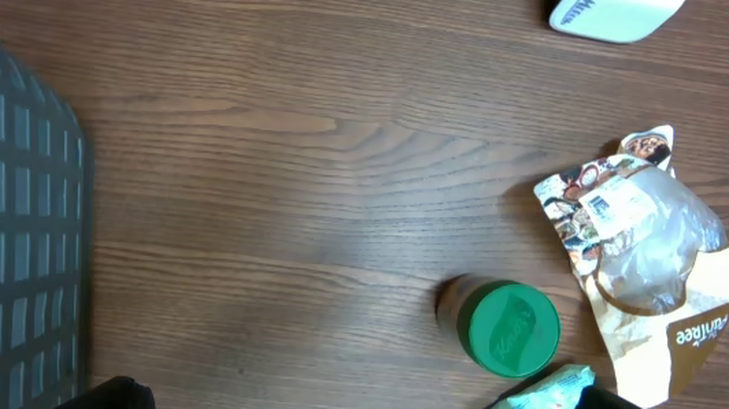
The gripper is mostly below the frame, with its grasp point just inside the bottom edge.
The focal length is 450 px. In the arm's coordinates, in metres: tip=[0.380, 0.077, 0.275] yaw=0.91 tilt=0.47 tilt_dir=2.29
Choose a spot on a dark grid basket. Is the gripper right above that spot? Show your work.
Dark grid basket: pixel (6, 163)
Spot straight below the gripper: (326, 288)
Gap right in the picture ~ -0.165 m
Gap up in the picture ~ 0.074 m
Picture right, in the arm's axes = (cos(yaw), sin(yaw)) = (cos(0.91), sin(0.91)) = (0.614, 0.790)
Picture up, in the arm's axes = (-sin(yaw), cos(yaw)) = (-0.790, 0.614)
Move = gap right * picture right + gap up * picture up = -0.165 * (0.614, 0.790) + 0.074 * (-0.790, 0.614) = (-0.160, -0.085) m
Target = tip + move = (0.380, 0.077) + (-0.160, -0.085) = (0.220, -0.008) m
Length of the move = sqrt((-0.160)**2 + (-0.085)**2) = 0.181 m
Lined up (within 0.02 m)? 0.181 >= 0.02, so no
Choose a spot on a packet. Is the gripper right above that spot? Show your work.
Packet: pixel (657, 264)
Spot straight below the gripper: (326, 288)
Gap right in the picture ~ 0.266 m
Gap up in the picture ~ 0.023 m
Picture right, in the arm's axes = (cos(yaw), sin(yaw)) = (cos(0.91), sin(0.91)) = (0.614, 0.790)
Picture up, in the arm's axes = (-sin(yaw), cos(yaw)) = (-0.790, 0.614)
Move = gap right * picture right + gap up * picture up = 0.266 * (0.614, 0.790) + 0.023 * (-0.790, 0.614) = (0.145, 0.224) m
Target = tip + move = (0.380, 0.077) + (0.145, 0.224) = (0.525, 0.301) m
Length of the move = sqrt(0.145**2 + 0.224**2) = 0.267 m
Lined up (within 0.02 m)? 0.267 >= 0.02, so no
